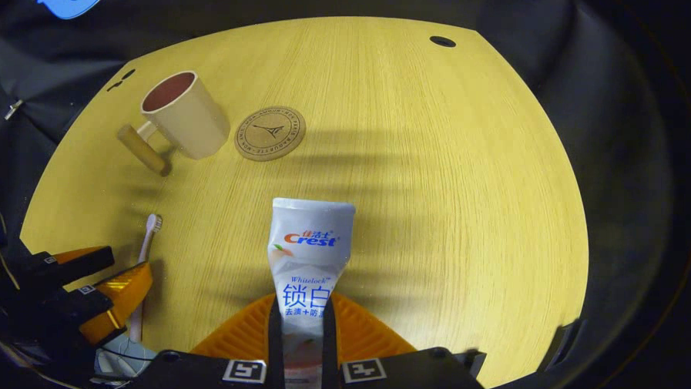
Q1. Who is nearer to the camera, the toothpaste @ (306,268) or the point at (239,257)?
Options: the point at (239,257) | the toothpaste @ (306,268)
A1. the toothpaste @ (306,268)

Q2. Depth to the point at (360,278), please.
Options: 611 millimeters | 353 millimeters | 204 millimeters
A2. 204 millimeters

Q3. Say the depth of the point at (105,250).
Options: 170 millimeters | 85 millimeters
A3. 170 millimeters

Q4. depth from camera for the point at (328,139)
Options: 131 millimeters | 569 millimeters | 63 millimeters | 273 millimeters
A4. 273 millimeters

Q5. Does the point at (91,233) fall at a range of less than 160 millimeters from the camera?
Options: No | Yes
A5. No

